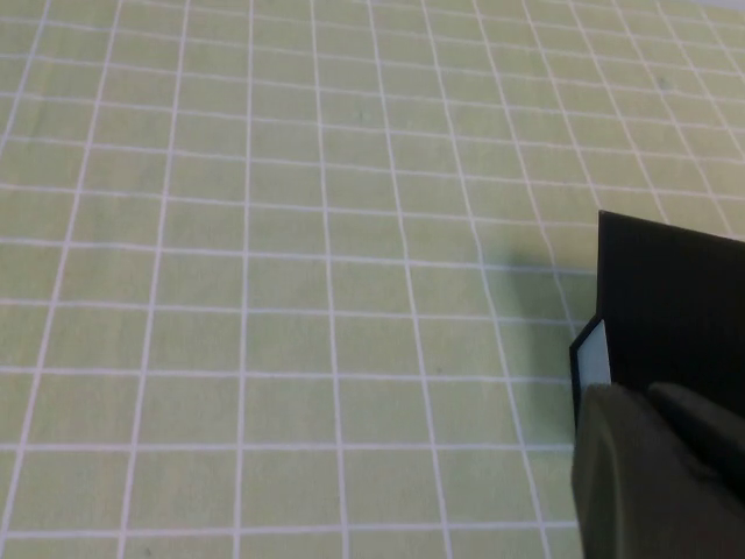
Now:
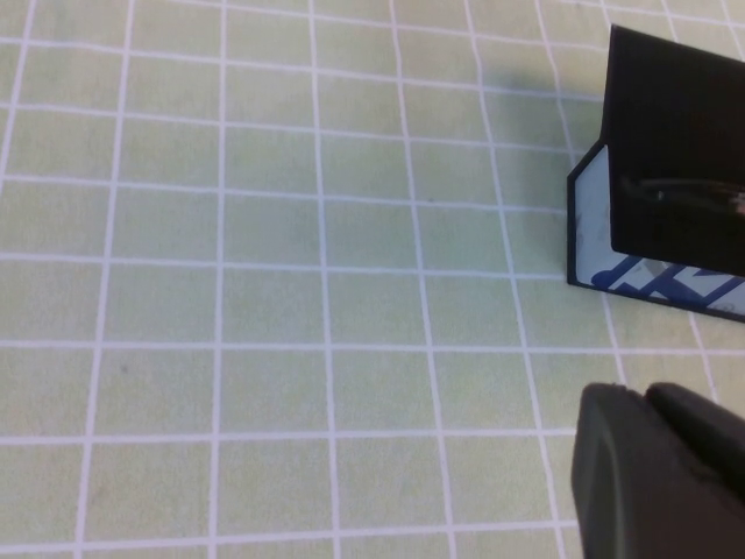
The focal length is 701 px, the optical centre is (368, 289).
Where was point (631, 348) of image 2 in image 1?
hidden
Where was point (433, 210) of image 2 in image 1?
[443, 384]
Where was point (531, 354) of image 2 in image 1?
[546, 529]
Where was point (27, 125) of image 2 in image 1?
[66, 320]
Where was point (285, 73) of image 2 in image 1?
[302, 262]
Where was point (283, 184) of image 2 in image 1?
[300, 365]
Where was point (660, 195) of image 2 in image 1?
[658, 366]
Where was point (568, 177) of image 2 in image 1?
[570, 347]
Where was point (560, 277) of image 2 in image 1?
[569, 447]
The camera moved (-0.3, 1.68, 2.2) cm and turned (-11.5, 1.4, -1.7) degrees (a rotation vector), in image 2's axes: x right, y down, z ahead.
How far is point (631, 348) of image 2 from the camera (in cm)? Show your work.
Match in image 1: hidden, so can't triangulate
Estimated depth ≈ 35.5 cm
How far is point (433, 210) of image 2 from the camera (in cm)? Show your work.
Match in image 1: (443, 384)
Lens distortion: small
With the camera's turn undone = (443, 384) rotated by (11.5, -1.4, 1.7) degrees = (424, 245)
Parallax in y = 245 - 210 = 35 px
Pixels from centre = 245 - 289 = -44 px
Depth = (focal length · move down - pixels from centre · move ahead) / parallax = (701 · 1.68 - (-44) · 2.2) / 35 = (1177.68 - (-96.8)) / 35 = 1274.48 / 35 = 36.4 cm
